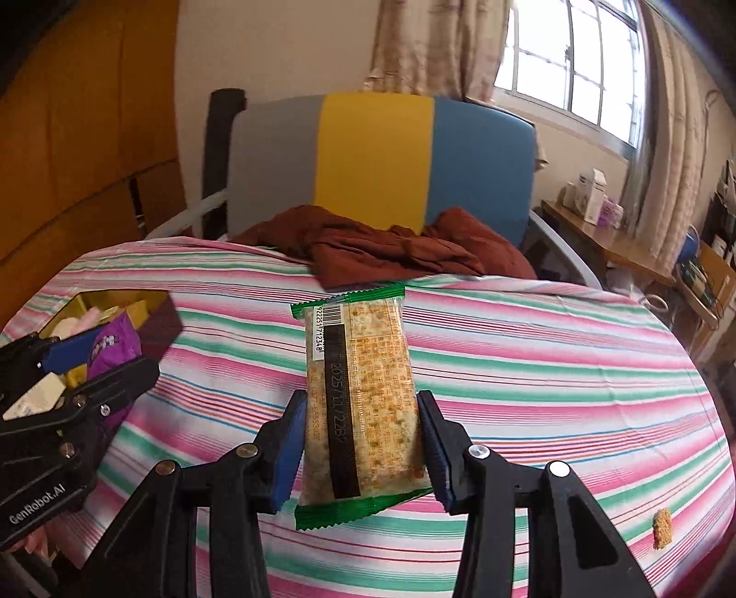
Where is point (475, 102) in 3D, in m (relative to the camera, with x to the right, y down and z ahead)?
(0.419, -0.797, 0.738)

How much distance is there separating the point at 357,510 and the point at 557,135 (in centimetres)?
147.1

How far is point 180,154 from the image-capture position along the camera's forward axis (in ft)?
3.603

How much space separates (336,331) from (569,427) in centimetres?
26.9

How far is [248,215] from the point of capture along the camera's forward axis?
97.2 centimetres

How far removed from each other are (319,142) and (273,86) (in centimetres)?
48.0

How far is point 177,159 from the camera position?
1096 mm

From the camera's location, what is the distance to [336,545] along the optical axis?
14.6 cm

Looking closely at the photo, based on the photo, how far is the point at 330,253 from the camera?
0.382m

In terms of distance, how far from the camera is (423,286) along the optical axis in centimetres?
40.1

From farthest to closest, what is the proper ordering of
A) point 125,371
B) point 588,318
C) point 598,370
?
point 588,318
point 598,370
point 125,371

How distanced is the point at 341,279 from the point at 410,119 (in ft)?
2.416

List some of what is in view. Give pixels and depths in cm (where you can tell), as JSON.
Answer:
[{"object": "cracker crumb", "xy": [661, 528]}, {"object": "purple packet", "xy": [112, 348]}, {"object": "brown cloth", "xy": [390, 252], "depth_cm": 41.1}, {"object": "green-edged cracker pack", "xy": [364, 400], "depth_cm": 11.0}]

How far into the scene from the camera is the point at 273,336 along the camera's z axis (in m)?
0.307

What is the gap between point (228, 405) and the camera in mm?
232

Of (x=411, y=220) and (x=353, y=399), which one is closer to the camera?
(x=353, y=399)

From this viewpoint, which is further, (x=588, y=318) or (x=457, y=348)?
(x=588, y=318)

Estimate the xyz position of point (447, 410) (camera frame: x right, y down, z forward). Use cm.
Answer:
(8.1, 8.3, 24.6)
